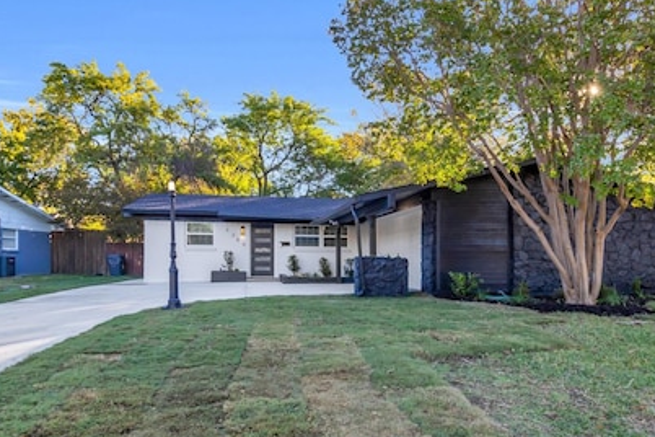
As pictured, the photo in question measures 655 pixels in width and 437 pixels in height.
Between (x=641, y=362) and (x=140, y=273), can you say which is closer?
(x=641, y=362)

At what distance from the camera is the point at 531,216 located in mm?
11212

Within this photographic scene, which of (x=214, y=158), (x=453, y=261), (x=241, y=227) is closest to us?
(x=453, y=261)

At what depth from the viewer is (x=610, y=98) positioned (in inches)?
276

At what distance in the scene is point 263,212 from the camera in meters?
16.8

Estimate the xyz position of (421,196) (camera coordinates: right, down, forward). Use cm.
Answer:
(238, -53, 1158)

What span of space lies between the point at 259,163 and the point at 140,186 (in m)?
7.45

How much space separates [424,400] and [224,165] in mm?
25691

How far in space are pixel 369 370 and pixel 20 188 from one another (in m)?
28.0

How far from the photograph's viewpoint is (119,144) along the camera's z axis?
25015 millimetres

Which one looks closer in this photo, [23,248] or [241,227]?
[241,227]

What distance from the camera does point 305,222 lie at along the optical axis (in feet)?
54.8

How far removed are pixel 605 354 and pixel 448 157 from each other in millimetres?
4935

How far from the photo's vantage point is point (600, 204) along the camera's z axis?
29.6 ft

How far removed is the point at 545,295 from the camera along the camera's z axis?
35.4 feet

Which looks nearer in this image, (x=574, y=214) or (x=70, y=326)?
(x=70, y=326)

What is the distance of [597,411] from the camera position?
3.34m

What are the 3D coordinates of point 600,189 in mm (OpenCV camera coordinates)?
(4711, -477, 7787)

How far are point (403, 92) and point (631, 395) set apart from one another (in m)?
7.35

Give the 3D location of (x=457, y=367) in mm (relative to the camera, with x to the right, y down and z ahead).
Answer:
(1333, 1535, 4550)

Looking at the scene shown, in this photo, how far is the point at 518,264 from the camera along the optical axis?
1109 centimetres

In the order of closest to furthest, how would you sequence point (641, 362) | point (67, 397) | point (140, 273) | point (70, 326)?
1. point (67, 397)
2. point (641, 362)
3. point (70, 326)
4. point (140, 273)

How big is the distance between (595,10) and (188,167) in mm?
22822
